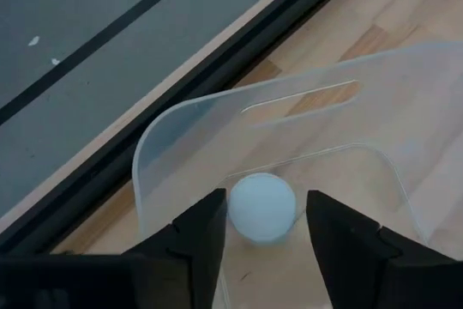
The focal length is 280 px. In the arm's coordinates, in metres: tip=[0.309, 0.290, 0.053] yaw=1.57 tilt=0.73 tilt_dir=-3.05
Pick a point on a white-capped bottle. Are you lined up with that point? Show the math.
White-capped bottle: at (261, 206)
Where the gripper would land if it went straight down: (272, 205)
Offset right in the picture ≈ -0.004 m
Offset up in the picture ≈ -0.001 m
Picture right, in the arm's axes = (cos(yaw), sin(yaw)) = (cos(1.57), sin(1.57)) = (0.001, 1.000)
Picture up, in the arm's axes = (-sin(yaw), cos(yaw)) = (-1.000, 0.001)
Move = offset right * picture right + offset up * picture up = -0.004 * (0.001, 1.000) + (-0.001) * (-1.000, 0.001) = (0.001, -0.004) m
Goal = tip + move = (0.309, 0.290) + (0.001, -0.004) = (0.310, 0.286) m
Distance to move = sqrt(0.001^2 + (-0.004)^2) = 0.004 m
Lined up (within 0.02 m)? 0.004 < 0.02, so yes
